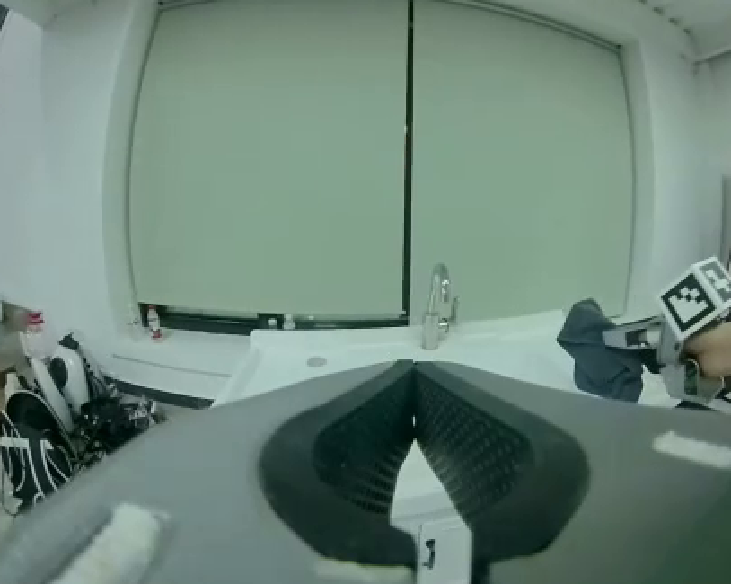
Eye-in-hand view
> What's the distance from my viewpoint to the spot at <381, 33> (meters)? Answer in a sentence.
The spot at <381, 33> lies at roughly 1.069 m from the camera.
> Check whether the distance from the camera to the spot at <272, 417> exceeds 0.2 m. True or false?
false
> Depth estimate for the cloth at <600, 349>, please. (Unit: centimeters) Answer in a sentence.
From where the picture was taken, the cloth at <600, 349> is about 31.3 cm away.
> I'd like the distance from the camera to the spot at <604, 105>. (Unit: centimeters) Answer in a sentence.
The distance between the lens and the spot at <604, 105> is 112.5 cm.
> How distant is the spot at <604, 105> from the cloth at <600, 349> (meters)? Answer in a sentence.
From the cloth at <600, 349> to the spot at <604, 105> it is 2.019 m.
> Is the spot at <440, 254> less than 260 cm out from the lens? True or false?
true
